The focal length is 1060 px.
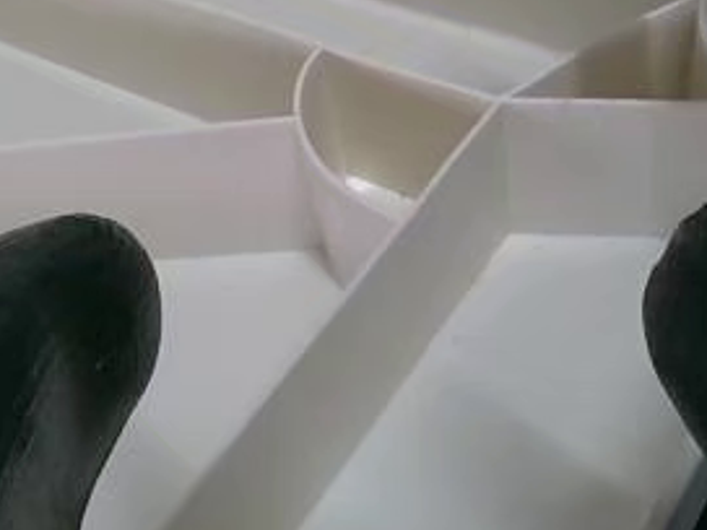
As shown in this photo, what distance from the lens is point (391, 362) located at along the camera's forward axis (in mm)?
150

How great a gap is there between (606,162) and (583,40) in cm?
5.0

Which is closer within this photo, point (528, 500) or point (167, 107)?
point (528, 500)

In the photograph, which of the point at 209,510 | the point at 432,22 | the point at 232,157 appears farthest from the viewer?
the point at 432,22

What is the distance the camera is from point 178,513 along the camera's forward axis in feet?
0.402

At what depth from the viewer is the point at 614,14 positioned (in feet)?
0.630

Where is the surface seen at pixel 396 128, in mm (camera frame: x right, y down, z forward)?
(7, -22, 172)

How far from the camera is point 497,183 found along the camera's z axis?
0.161 m

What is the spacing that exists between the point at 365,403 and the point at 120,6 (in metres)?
0.096

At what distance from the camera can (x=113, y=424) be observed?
9.5 cm

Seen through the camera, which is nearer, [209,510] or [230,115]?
[209,510]

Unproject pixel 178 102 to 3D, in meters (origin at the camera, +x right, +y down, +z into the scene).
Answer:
(-0.033, -0.031, 0.197)

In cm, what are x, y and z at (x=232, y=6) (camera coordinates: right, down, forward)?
(-2.6, -5.6, 22.7)

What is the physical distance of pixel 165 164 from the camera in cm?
16.6

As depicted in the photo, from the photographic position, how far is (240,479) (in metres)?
0.130

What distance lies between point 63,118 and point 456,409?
0.098 m

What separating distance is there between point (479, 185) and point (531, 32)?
59 millimetres

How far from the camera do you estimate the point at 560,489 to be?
0.450ft

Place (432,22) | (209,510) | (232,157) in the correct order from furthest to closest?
(432,22) > (232,157) > (209,510)

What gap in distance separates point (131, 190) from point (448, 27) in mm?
79

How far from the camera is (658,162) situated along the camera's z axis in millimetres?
154

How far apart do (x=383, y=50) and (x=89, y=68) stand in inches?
2.28

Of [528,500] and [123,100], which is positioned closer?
[528,500]
